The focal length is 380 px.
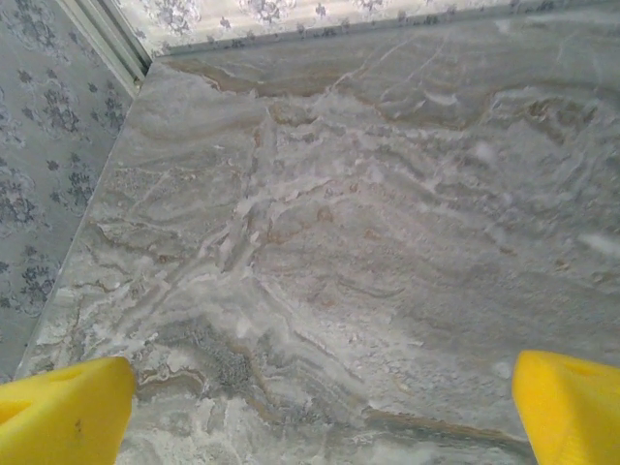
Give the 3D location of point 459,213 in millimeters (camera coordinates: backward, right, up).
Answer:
(-290, 111, 15)

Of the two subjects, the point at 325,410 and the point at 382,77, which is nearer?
the point at 325,410

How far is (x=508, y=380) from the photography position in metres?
0.232

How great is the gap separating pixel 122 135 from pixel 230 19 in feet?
0.603

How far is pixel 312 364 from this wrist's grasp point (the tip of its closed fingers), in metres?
0.176

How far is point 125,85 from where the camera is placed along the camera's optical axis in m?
0.501

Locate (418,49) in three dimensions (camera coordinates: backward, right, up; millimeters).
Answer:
(-383, 105, 186)

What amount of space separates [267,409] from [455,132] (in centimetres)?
26.5

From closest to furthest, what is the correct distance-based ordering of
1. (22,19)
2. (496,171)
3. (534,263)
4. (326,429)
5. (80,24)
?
(326,429)
(534,263)
(496,171)
(22,19)
(80,24)

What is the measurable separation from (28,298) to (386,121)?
0.386 m

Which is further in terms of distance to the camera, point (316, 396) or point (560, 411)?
point (316, 396)

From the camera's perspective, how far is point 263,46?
0.436m

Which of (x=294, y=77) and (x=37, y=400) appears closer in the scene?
(x=37, y=400)

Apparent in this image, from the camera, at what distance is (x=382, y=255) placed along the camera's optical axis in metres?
0.287

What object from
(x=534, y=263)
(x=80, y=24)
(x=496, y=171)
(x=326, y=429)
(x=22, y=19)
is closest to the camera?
(x=326, y=429)

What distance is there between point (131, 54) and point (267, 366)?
430 millimetres

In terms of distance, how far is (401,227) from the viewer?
0.294 metres

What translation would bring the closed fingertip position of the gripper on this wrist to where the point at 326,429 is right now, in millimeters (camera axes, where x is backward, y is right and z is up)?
(-146, 6, -89)

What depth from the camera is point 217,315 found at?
29.1 centimetres

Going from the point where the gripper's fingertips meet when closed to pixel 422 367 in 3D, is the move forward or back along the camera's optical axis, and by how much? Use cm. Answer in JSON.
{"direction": "forward", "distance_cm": 15.2}

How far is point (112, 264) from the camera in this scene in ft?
1.092

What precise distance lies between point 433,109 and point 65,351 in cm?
37.3

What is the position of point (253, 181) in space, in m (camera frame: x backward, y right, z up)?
(-0.345, -0.056, 0.047)

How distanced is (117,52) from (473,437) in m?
0.543

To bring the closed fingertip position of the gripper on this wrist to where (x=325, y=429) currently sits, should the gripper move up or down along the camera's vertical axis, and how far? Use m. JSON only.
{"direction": "down", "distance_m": 0.089}

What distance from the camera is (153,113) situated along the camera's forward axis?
1.373ft

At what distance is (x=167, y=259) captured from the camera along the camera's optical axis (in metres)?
0.325
